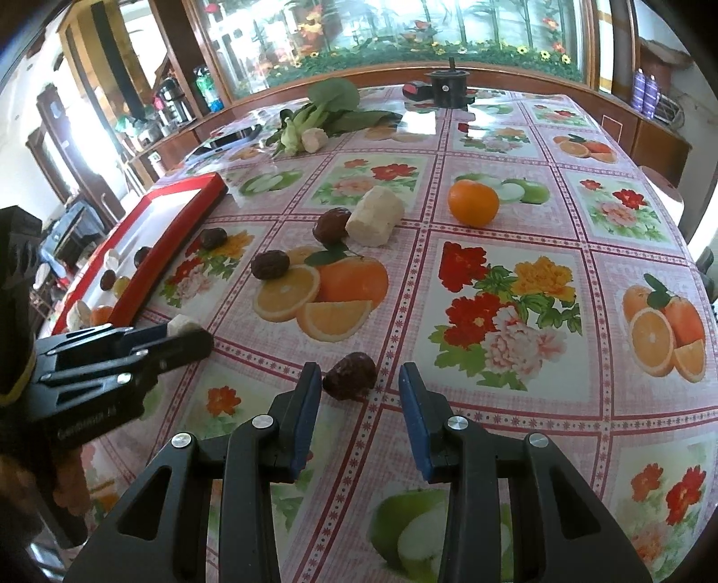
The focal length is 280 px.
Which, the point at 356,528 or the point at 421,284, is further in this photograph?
the point at 421,284

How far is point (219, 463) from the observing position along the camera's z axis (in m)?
0.062

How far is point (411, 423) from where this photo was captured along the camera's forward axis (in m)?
0.089

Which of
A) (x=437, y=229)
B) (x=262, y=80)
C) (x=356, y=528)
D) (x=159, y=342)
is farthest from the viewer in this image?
(x=262, y=80)

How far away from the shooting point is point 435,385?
0.123 m

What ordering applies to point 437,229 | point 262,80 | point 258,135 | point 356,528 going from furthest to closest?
1. point 262,80
2. point 258,135
3. point 437,229
4. point 356,528

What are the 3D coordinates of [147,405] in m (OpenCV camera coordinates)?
(-0.149, 0.076, 0.145)

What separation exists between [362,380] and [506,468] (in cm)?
7.2

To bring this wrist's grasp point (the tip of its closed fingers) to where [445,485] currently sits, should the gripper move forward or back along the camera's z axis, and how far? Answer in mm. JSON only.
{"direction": "back", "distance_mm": 35}

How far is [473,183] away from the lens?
0.160 meters

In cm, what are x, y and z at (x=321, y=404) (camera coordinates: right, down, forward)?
(-1.8, 5.2, 12.9)

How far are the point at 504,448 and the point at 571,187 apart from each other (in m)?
0.234

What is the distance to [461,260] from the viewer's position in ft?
0.532

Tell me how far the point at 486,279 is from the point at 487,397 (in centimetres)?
7.0

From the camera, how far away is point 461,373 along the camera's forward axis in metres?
0.123

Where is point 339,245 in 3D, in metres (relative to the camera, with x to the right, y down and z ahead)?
(-0.012, -0.038, 0.191)

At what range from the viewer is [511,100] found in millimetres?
325

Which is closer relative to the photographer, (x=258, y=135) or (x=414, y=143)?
(x=414, y=143)

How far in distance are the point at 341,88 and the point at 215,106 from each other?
1.275 metres

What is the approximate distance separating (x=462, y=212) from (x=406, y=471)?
0.155 meters

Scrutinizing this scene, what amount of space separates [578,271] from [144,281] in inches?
13.56

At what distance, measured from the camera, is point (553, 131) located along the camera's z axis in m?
0.238

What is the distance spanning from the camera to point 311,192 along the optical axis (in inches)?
9.52

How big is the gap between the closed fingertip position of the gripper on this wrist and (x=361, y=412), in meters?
0.018

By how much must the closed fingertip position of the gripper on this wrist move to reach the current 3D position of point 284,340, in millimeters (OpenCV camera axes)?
(-43, -13, 26)

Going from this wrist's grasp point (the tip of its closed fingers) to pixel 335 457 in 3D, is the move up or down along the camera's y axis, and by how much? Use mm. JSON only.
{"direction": "down", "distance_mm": 37}

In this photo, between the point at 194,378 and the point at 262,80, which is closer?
the point at 194,378
